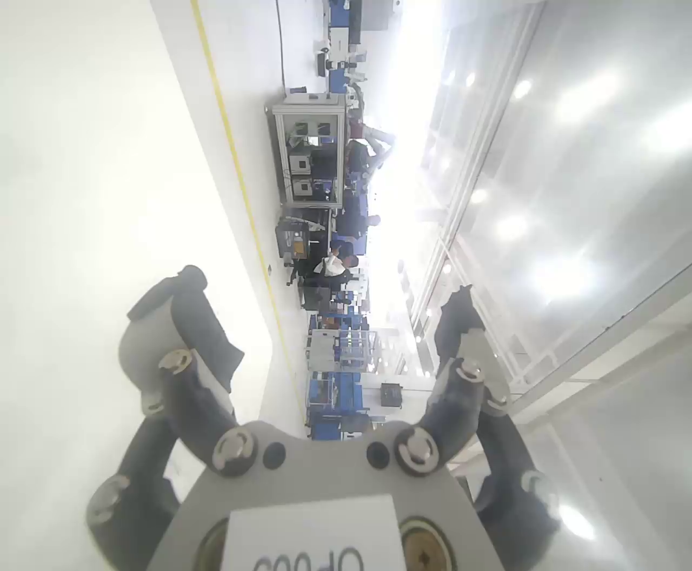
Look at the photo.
What's the range from the camera to the point at (609, 274)?
[A] 5.0 ft
[B] 18.0 ft
[C] 7.7 ft
[D] 11.7 ft
D
Which is the far one, the point at (444, 225) or the point at (243, 78)?
[A] the point at (243, 78)
[B] the point at (444, 225)
B
depth of the point at (211, 67)
[A] 30.9 ft
[B] 17.4 ft
[C] 5.5 ft
[D] 9.8 ft
C
depth check: the point at (596, 517) beyond the point at (432, 77)?
[A] Yes
[B] No
B
Looking at this photo, what's the depth of the point at (424, 178)?
[A] 225.3 ft
[B] 24.0 ft
[C] 50.6 ft
[D] 106.8 ft
B
What is the direct line distance between the point at (424, 178) and the point at (211, 67)?
[A] 16.2 ft
[B] 22.7 ft
[C] 31.7 ft
B
Give an estimate of the distance between the point at (444, 225) and the point at (596, 517).
[A] 20.9 ft
[B] 40.7 ft
[C] 10.7 ft
A
